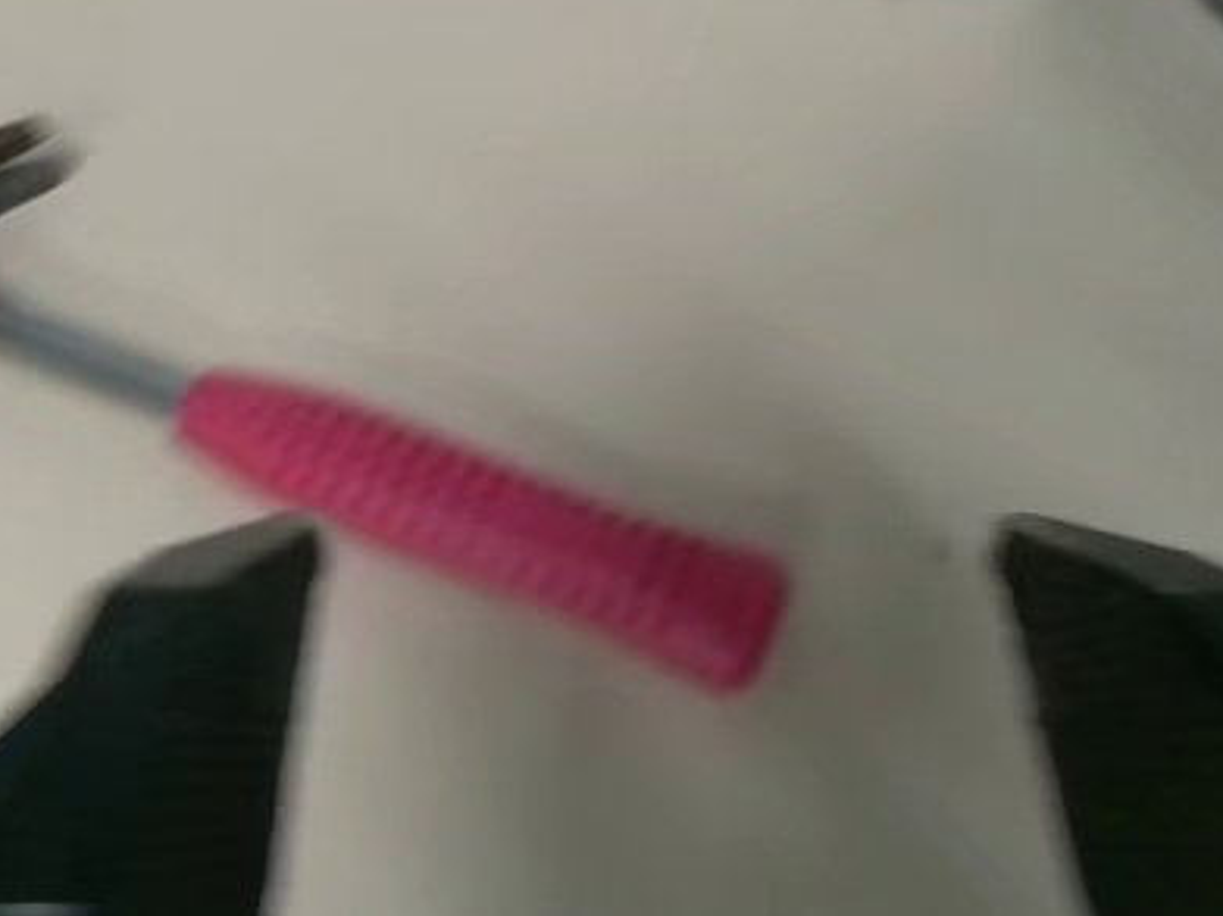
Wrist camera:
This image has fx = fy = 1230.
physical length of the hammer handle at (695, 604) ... 100 millimetres
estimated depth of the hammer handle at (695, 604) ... 181 millimetres
